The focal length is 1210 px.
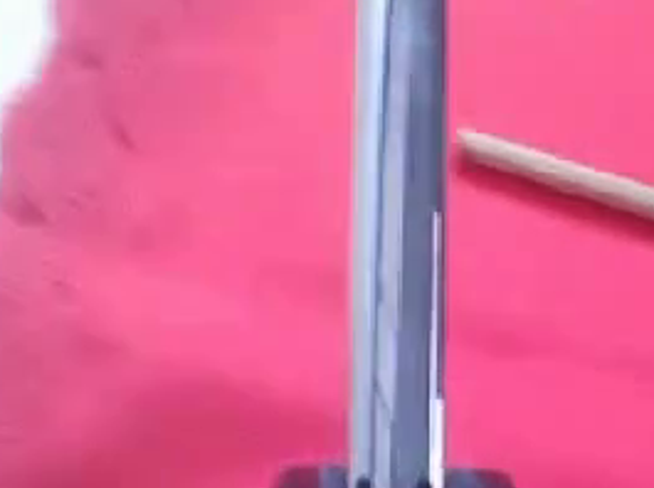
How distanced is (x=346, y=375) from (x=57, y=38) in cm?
10.4

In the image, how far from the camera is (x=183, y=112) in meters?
0.27

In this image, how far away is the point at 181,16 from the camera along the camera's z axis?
28.1cm

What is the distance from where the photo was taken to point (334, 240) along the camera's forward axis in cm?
26.2

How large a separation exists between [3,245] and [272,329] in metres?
0.06

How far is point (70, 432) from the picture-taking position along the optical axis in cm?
25.1

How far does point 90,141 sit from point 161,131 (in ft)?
0.05

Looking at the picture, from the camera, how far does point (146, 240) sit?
0.26 meters

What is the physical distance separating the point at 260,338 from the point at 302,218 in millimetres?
28

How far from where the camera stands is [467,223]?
262 mm

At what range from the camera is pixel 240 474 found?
0.25 m

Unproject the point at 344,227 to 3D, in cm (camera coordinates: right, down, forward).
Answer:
(0.4, -0.3, 26.2)

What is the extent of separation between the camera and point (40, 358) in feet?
0.84

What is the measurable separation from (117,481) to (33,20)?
0.378 ft

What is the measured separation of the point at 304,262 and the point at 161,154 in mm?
41

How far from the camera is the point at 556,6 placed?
0.913 ft

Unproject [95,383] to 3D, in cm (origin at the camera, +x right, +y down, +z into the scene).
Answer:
(-4.8, 2.9, 25.4)

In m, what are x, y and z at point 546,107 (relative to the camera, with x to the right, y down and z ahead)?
(0.049, -0.031, 0.269)
